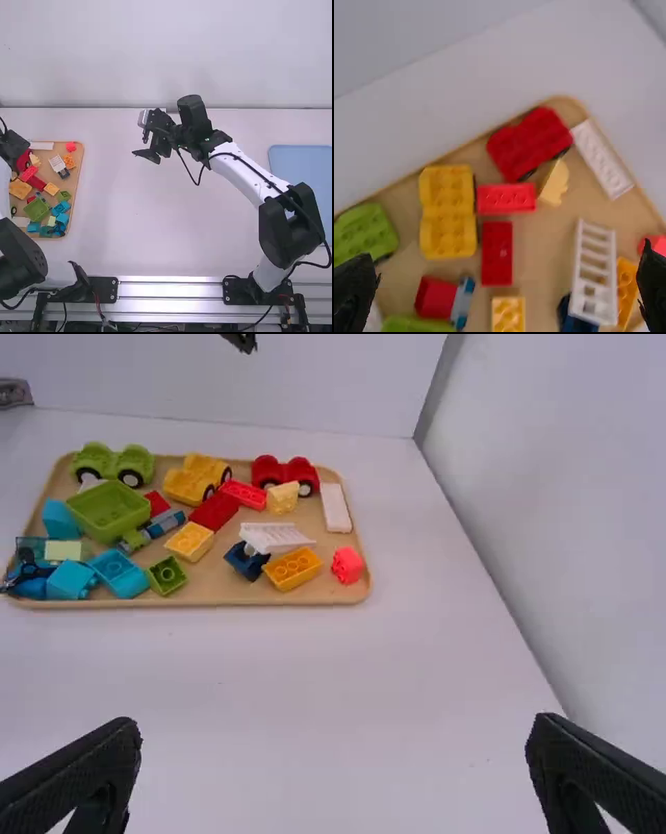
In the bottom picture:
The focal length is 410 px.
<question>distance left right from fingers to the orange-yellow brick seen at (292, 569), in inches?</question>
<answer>left: 1.9 in</answer>
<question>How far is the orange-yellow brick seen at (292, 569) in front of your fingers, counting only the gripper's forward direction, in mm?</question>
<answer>349 mm</answer>
